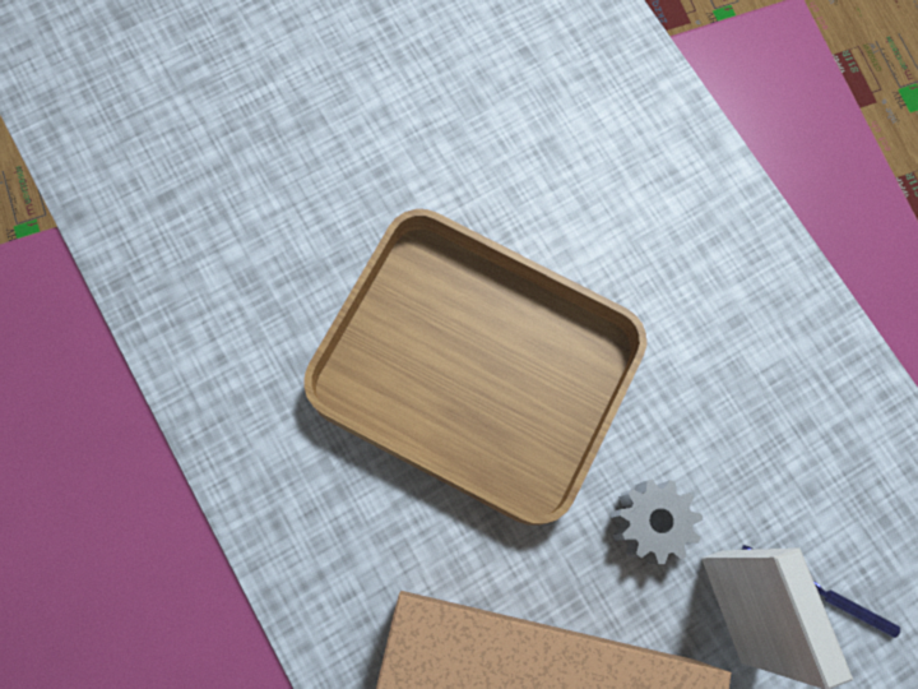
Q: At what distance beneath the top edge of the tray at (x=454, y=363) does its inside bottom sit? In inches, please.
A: 0.6 in
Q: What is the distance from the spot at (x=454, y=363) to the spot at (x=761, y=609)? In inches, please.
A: 6.0 in
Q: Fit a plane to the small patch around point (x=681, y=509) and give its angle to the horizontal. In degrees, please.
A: 0 deg
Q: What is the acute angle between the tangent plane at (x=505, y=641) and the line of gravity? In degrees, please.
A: 90 deg
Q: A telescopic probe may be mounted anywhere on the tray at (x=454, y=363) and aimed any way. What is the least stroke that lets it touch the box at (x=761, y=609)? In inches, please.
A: 2.3 in
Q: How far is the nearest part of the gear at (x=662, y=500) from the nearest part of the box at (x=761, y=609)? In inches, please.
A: 0.3 in
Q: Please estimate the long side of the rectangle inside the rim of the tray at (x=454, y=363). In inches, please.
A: 4.4 in
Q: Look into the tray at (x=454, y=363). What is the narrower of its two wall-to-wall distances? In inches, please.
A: 3.6 in
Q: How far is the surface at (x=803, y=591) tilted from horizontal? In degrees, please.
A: 0 deg
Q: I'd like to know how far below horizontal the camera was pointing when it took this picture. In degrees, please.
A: 76 deg
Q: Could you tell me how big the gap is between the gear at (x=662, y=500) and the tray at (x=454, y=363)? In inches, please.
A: 0.7 in
